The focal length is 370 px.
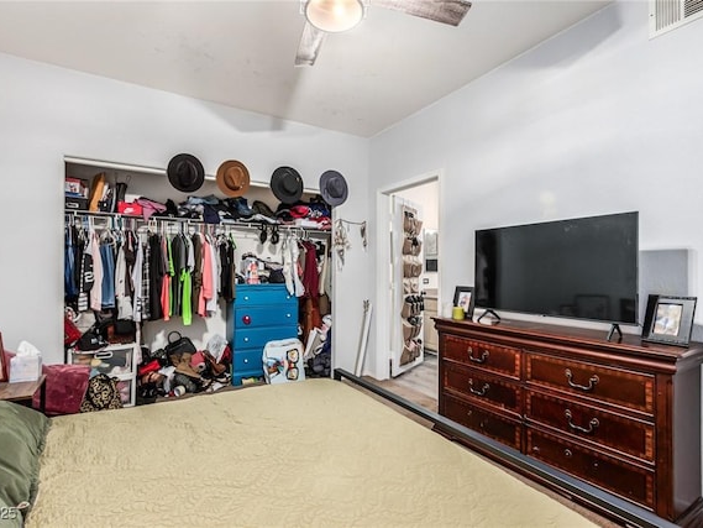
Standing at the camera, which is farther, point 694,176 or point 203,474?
point 694,176

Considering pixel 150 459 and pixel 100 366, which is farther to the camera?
pixel 100 366

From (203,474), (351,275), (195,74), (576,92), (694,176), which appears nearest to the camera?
(203,474)

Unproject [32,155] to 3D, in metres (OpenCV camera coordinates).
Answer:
(-2.37, -0.81, 2.72)

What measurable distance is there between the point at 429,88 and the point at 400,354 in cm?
280

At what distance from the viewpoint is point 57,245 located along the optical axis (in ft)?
9.22

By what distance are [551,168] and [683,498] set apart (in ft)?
6.15

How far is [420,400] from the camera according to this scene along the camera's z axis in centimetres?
354

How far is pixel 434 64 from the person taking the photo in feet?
9.23

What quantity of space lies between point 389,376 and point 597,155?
2.90 m

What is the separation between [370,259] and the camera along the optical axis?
14.1 ft

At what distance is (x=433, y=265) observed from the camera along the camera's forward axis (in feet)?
18.7

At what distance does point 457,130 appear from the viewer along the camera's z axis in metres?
3.23

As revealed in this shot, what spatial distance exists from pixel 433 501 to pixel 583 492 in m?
0.42

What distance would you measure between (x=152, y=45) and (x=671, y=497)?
3.82 metres

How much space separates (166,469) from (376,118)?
3.49m

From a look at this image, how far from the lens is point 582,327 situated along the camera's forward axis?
2.34m

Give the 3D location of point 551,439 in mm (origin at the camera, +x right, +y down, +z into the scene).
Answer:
(1072, 942, 2040)

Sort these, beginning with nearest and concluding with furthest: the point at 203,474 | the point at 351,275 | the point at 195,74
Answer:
the point at 203,474
the point at 195,74
the point at 351,275

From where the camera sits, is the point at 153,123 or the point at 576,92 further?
the point at 153,123

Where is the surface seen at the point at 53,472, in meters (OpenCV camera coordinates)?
(-0.90, 0.63, 1.11)

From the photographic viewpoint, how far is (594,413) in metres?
1.87

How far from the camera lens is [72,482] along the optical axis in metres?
1.05
